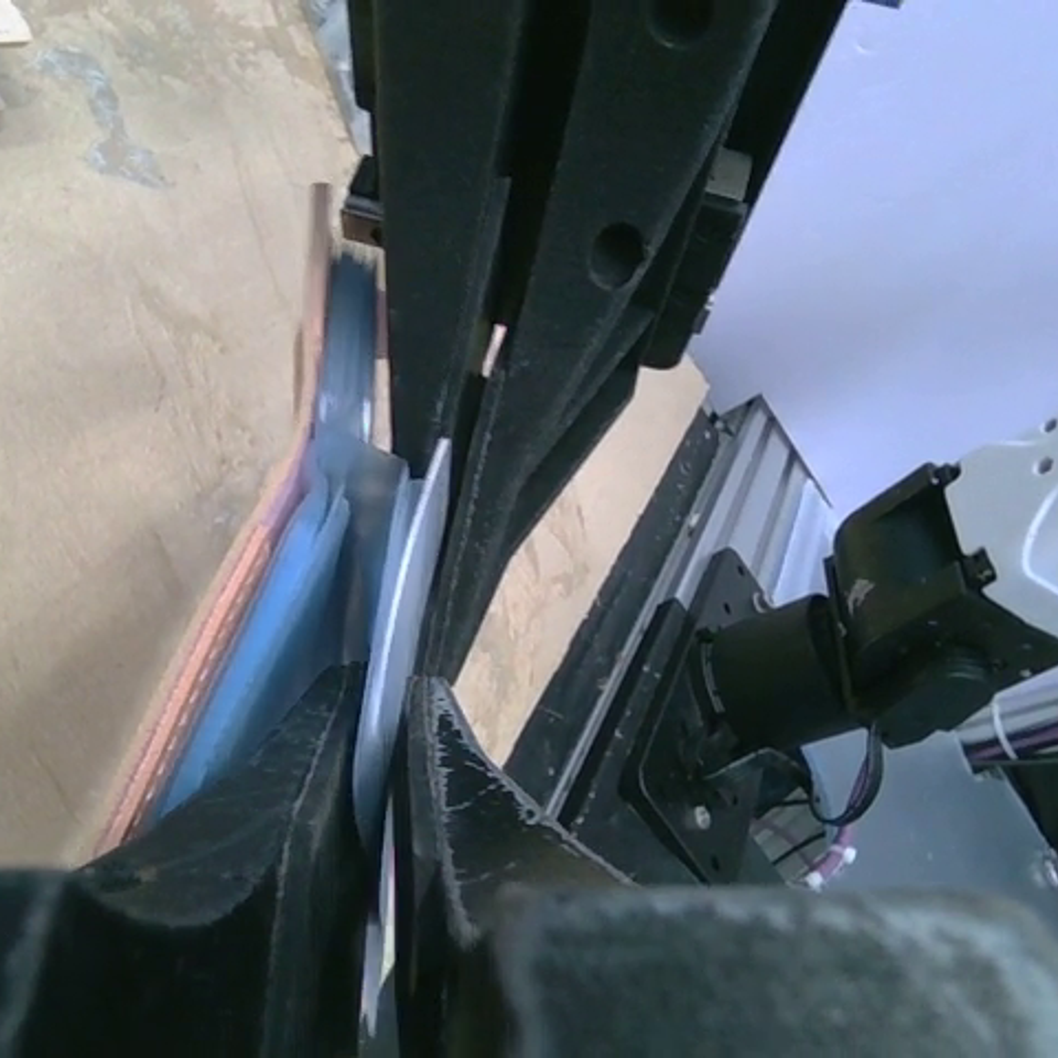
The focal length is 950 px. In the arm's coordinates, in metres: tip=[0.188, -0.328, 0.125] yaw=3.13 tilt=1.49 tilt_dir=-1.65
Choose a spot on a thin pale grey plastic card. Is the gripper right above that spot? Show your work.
Thin pale grey plastic card: at (408, 554)
Where the gripper would land: (65, 859)
Error right in the image ~ -0.010 m, ignoring height (the point only appears right of the landing spot because of the viewpoint)
Error up in the image ~ 0.013 m
Image right, in the arm's axes = (cos(yaw), sin(yaw)) = (cos(3.13), sin(3.13)) = (-1.000, 0.012)
Image up, in the arm's axes = (-sin(yaw), cos(yaw)) = (-0.012, -1.000)
Move = error right * image right + error up * image up = -0.010 * (-1.000, 0.012) + 0.013 * (-0.012, -1.000) = (0.010, -0.013) m
Target = tip + move = (0.188, -0.328) + (0.010, -0.013) = (0.198, -0.341) m
Length of the move = sqrt(0.010**2 + (-0.013)**2) = 0.016 m
Lined up (within 0.02 m)? 0.016 < 0.02, so yes
